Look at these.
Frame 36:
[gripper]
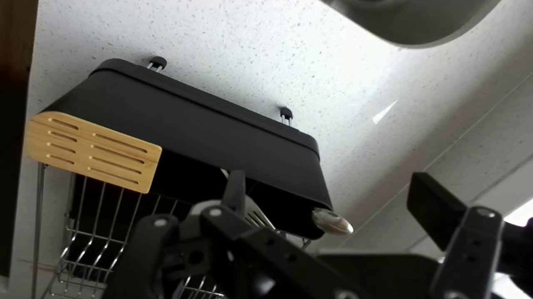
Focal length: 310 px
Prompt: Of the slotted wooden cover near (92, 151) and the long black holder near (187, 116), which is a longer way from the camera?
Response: the long black holder

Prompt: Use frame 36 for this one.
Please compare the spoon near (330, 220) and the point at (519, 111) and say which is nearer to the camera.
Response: the spoon near (330, 220)

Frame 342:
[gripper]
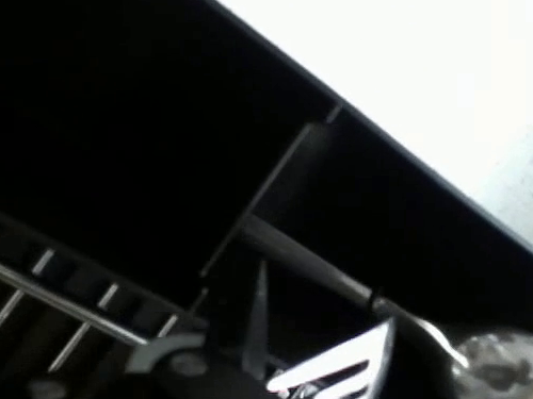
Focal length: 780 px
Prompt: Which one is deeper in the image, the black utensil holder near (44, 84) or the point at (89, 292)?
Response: the point at (89, 292)

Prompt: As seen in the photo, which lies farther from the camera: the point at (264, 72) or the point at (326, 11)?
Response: the point at (326, 11)

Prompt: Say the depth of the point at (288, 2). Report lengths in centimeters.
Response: about 35.3 cm

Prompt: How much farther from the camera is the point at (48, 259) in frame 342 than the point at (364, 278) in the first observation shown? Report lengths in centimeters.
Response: 9.8 cm

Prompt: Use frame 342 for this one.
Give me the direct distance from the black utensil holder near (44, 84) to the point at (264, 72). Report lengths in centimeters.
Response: about 4.4 cm

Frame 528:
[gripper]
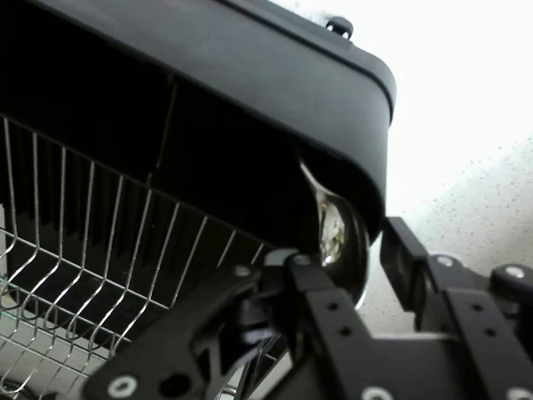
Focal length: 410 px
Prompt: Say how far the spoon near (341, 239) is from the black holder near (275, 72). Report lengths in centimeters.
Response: about 8.1 cm

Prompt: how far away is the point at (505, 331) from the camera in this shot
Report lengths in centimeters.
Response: about 8.8 cm

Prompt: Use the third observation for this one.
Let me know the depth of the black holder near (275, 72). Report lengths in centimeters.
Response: about 18.4 cm

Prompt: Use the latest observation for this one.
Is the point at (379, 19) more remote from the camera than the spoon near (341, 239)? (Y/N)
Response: Y

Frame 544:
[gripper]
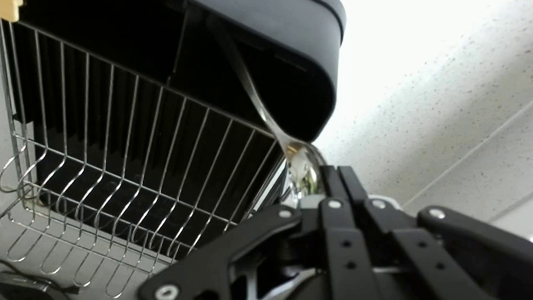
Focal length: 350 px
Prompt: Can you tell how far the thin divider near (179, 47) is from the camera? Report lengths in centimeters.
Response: about 21.4 cm

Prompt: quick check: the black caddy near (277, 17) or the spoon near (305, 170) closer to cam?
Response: the spoon

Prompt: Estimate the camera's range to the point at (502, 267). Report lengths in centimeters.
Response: about 10.0 cm

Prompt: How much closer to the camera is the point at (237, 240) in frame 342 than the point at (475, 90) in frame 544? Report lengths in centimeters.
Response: 20.2 cm

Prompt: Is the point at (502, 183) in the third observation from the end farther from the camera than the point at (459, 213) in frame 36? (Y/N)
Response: Y

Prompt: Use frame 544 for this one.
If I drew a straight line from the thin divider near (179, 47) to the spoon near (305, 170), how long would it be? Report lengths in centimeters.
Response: about 11.0 cm

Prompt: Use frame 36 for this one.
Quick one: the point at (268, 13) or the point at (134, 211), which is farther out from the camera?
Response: the point at (134, 211)

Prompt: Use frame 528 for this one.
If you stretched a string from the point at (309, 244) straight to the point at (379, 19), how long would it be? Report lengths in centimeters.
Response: about 22.3 cm

